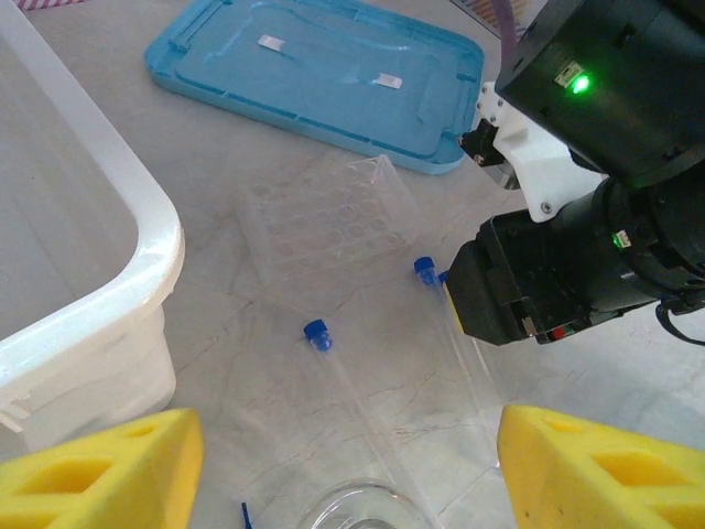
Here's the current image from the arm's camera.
So how far away from us is the spot at pixel (73, 292) in this picture? Tell me briefly. -> Looks like 11.7 inches.
Estimate the camera's range to the spot at pixel (560, 125). Tell me briefly. -> Approximately 5.5 inches.
Is it more than 9.8 inches from the camera to the spot at pixel (198, 241)? Reply YES or NO. -> YES.
I'd like the distance from the camera to the spot at pixel (317, 248). Tell me briefly. -> The depth is 13.9 inches.
Seen from the camera, which is farther off, the spot at pixel (456, 324) or the spot at pixel (559, 445)? Tell me briefly. -> That's the spot at pixel (456, 324).
Need depth of the spot at pixel (333, 252) from the camera. Tell me briefly. -> 13.9 inches, roughly.
